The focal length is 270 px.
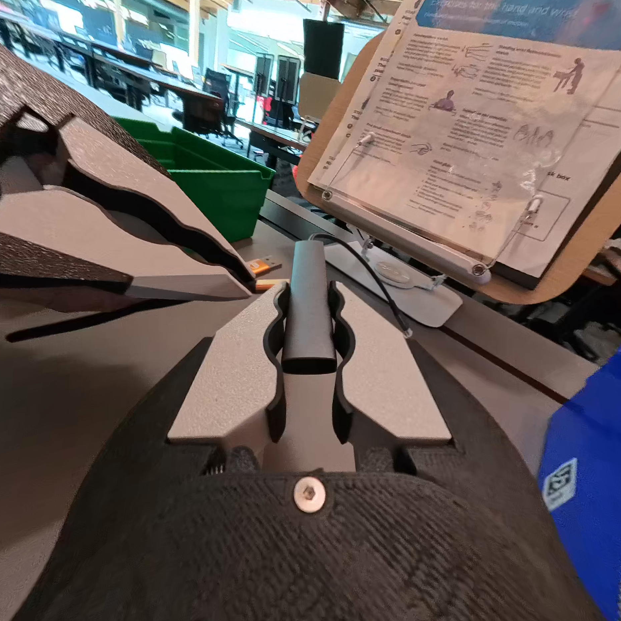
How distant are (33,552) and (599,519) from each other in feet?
0.837

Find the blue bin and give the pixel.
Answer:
(584,437)

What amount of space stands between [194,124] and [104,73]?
4.231ft

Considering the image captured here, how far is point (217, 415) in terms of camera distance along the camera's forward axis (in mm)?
68

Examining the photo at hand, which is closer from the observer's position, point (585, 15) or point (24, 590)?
point (24, 590)

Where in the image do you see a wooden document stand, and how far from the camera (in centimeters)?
[315,149], 35.9 centimeters

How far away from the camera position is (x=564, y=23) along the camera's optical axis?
266mm

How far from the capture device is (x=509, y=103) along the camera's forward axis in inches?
11.00

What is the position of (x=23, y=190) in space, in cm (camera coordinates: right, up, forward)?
(-11.5, 4.8, 10.7)

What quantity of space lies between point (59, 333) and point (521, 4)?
0.539 metres

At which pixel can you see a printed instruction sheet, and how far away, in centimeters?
[474,127], 29.0 centimeters

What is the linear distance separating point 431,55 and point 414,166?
0.133 m

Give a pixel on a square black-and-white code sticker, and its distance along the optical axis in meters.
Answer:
(560, 484), 0.182 meters

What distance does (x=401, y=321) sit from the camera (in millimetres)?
338

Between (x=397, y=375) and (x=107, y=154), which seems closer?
(x=397, y=375)

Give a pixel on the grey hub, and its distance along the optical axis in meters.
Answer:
(308,299), 0.130 meters

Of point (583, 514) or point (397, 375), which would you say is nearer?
point (397, 375)

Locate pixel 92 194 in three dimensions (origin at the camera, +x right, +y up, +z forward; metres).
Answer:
(-0.092, 0.049, 0.113)

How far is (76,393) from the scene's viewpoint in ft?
0.555

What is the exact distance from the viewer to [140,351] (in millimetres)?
206

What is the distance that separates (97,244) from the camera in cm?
10.0

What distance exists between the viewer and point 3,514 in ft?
0.396
